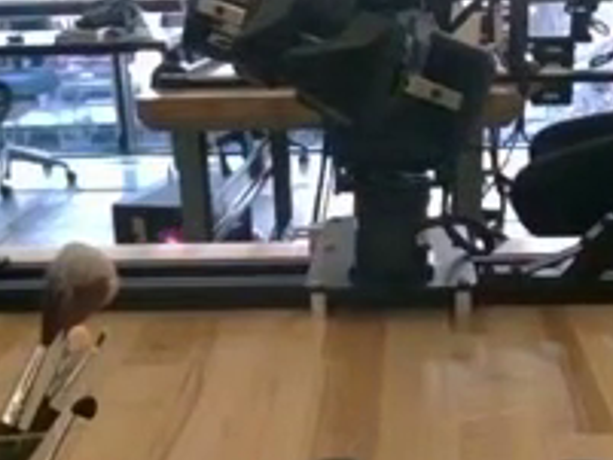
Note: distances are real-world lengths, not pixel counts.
the point at (260, 418) / the point at (422, 354) distance: 13 centimeters.
distance from camera to the point at (587, 242): 72 centimeters.
extra camera distance the point at (35, 330) compared to the point at (248, 440): 19 centimeters.
